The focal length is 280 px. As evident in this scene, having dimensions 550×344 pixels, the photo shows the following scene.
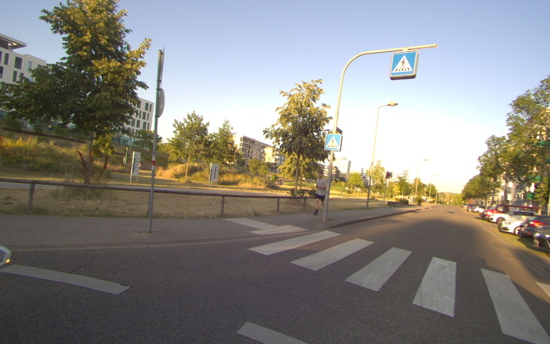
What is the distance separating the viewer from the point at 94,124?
9.13m

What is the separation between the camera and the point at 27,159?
55.6 ft

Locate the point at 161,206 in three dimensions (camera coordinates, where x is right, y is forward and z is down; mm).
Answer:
(-4276, 10509, 957)

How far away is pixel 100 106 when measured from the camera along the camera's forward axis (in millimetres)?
8476

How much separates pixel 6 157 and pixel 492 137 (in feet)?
144

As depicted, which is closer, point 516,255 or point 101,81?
point 101,81

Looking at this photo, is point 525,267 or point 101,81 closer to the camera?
point 525,267

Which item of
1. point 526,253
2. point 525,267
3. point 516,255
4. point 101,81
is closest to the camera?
point 525,267

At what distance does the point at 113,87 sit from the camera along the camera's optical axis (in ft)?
33.2

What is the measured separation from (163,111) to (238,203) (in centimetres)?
853

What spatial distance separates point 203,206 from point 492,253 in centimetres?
1063

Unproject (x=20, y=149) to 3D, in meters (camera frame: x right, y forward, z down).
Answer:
(-16.00, 17.66, -1.84)

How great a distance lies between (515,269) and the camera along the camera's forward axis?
738 cm

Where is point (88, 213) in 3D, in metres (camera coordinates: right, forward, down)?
(-4.80, 7.25, 0.84)

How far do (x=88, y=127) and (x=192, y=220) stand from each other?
4.47 metres

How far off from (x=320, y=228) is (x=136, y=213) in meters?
5.78

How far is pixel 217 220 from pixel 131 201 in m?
4.51

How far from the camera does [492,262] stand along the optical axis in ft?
25.9

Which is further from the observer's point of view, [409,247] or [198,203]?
[198,203]

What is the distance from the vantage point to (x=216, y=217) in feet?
29.4

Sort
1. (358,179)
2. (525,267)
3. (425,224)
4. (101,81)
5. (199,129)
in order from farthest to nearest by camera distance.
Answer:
(358,179)
(199,129)
(425,224)
(101,81)
(525,267)

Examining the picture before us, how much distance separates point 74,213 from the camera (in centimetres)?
703

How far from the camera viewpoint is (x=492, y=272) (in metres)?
6.74
